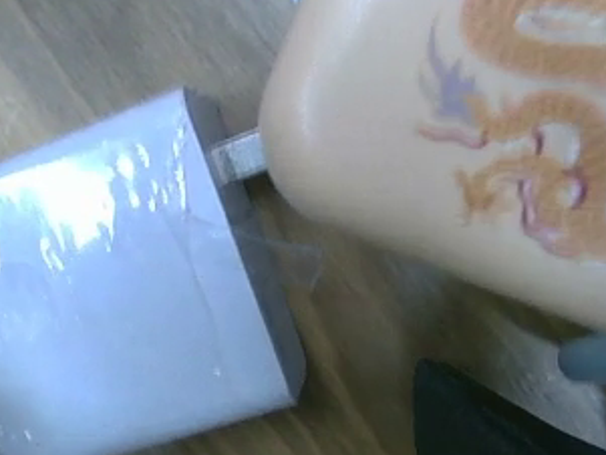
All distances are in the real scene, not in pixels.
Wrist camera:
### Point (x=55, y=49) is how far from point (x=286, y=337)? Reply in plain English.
My estimate is 7.1 cm.

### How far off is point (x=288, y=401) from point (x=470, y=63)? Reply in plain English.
Approximately 8.1 cm.

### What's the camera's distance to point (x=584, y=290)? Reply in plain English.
About 6.1 cm from the camera.

